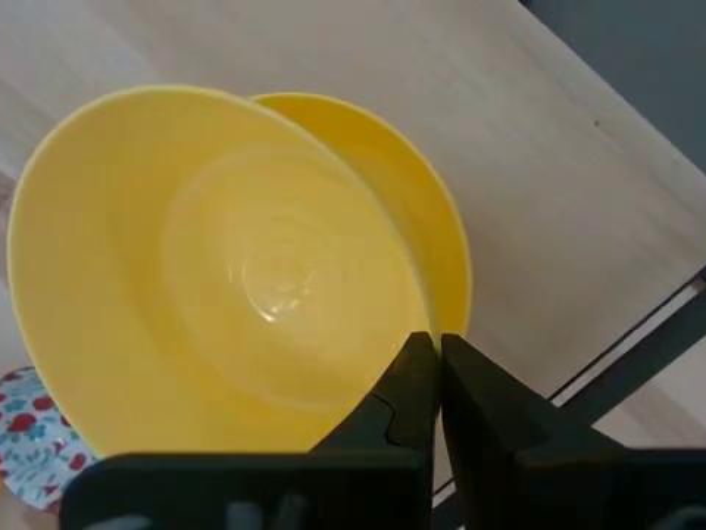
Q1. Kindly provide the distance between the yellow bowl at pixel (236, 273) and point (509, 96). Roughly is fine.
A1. Just about 12 cm.

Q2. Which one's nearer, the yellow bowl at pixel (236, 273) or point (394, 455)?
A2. Should be point (394, 455).

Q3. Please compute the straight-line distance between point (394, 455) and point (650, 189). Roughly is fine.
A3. Looks like 17 cm.

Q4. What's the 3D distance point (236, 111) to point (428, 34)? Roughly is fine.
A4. Looks like 9 cm.

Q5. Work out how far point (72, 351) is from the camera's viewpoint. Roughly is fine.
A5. About 15 cm.

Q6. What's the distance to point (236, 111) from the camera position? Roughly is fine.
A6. Maybe 12 cm.

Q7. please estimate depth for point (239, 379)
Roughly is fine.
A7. That's 17 cm.

